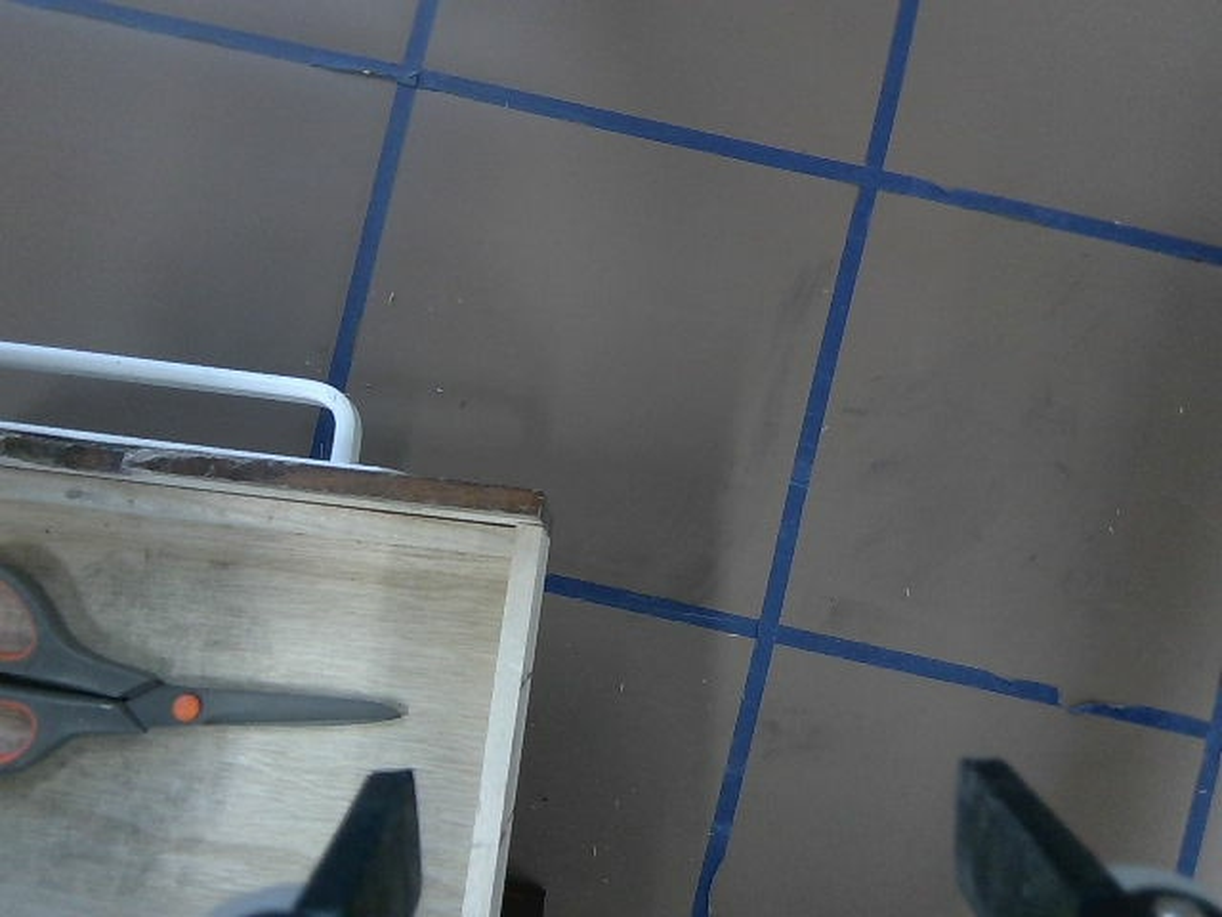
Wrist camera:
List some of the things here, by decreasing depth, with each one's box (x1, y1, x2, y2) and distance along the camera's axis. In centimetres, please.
- wooden drawer: [0, 434, 548, 917]; 35.4 cm
- black scissors: [0, 565, 401, 776]; 33.7 cm

